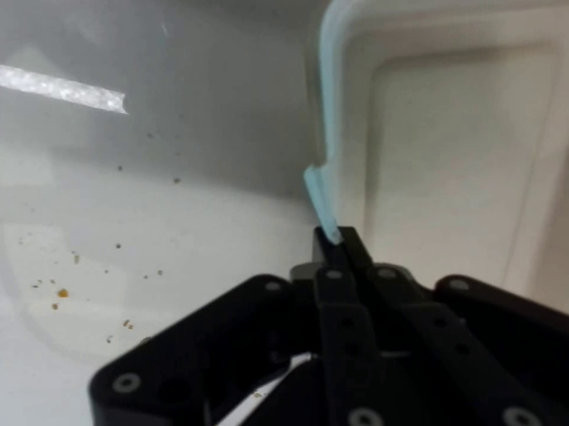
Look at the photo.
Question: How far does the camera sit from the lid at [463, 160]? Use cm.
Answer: Approximately 19 centimeters.

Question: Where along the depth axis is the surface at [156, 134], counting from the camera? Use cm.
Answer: Approximately 16 centimeters.

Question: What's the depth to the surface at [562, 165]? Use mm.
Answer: Approximately 205 millimeters.

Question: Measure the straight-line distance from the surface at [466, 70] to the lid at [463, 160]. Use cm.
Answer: Approximately 4 centimeters.

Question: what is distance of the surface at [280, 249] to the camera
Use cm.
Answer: Approximately 20 centimeters.

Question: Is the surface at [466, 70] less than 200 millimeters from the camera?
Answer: Yes.

